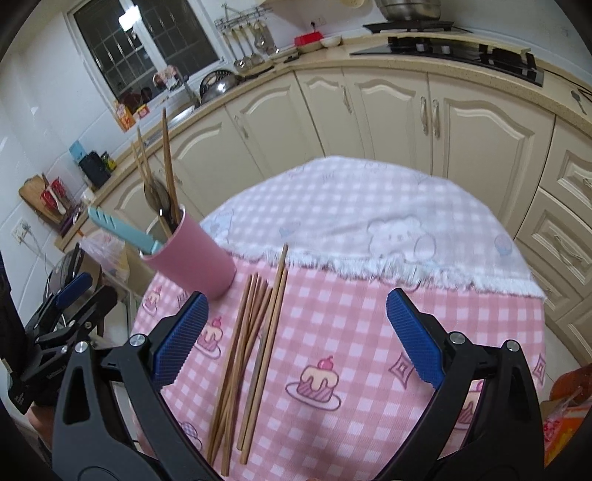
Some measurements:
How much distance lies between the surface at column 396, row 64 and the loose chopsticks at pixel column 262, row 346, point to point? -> Somewhere around 80.6 cm.
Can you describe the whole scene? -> This is a kitchen with cream cabinets, a curved countertop, a window and a gas stove with a pot on it. In front is a table with a pink checked cloth, where several chopsticks lie beside a pink cup holding utensils. Two black gripper fingers with blue pads reach in over the table.
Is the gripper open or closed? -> The gripper is open, with a wide gap between its two blue-padded fingers.
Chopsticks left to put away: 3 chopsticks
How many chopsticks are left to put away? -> There are 3 chopsticks left to put away.
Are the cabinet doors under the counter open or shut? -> They are shut.
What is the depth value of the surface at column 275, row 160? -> Estimated at 131.6 cm.
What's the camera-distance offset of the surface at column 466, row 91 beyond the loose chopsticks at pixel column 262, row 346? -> Depth difference is 19.6 cm.
